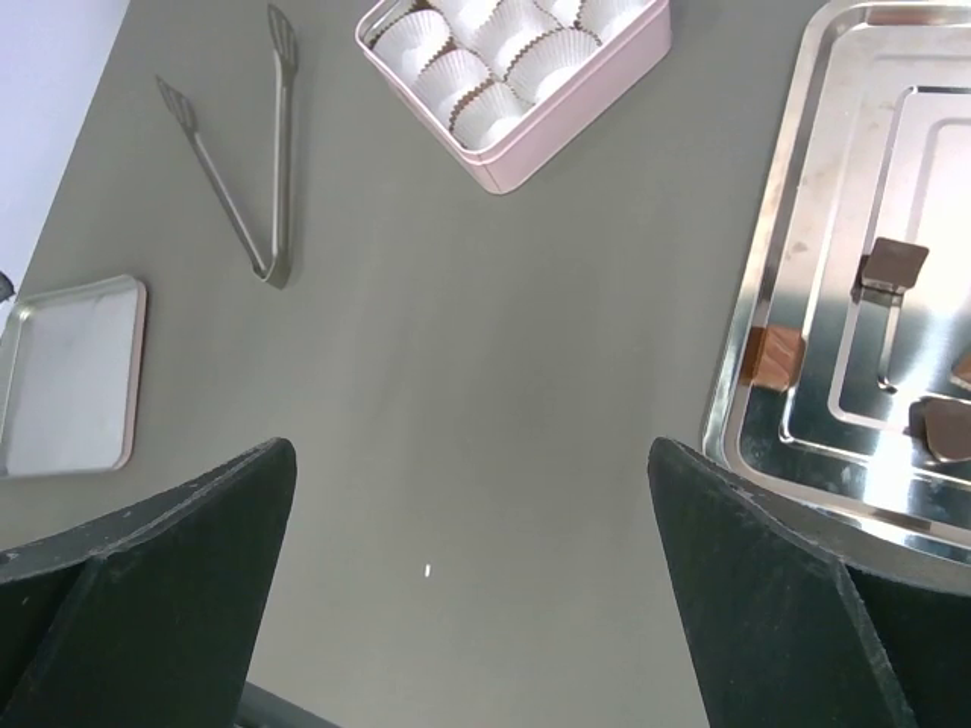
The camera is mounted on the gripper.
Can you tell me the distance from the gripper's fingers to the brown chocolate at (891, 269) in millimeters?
316 mm.
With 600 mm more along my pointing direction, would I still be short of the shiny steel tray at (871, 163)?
No.
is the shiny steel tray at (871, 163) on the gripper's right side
Yes.
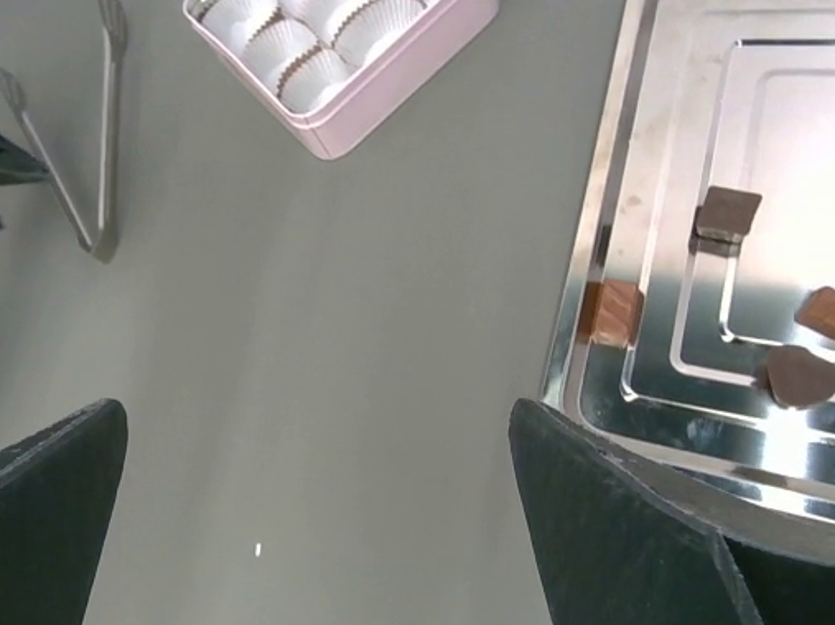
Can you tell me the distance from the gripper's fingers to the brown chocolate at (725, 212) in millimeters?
323 mm.
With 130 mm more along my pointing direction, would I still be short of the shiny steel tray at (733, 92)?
Yes.
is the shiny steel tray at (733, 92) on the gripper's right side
Yes.
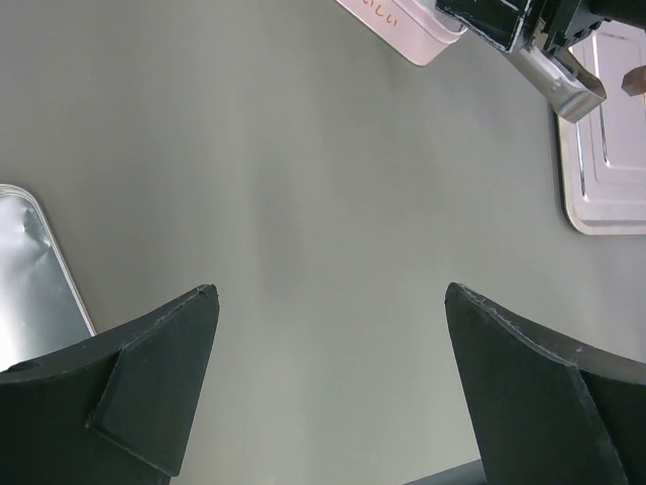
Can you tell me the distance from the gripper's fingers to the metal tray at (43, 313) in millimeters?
236 mm.
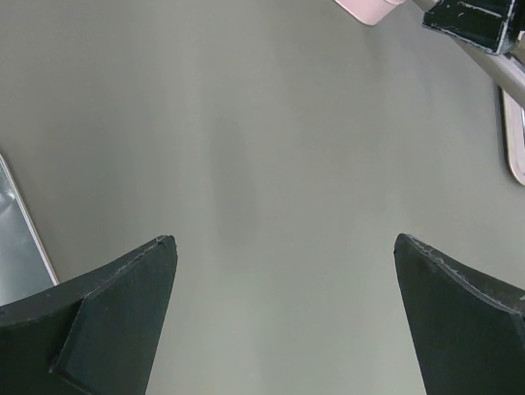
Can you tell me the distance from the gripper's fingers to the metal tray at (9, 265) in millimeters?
237 mm.
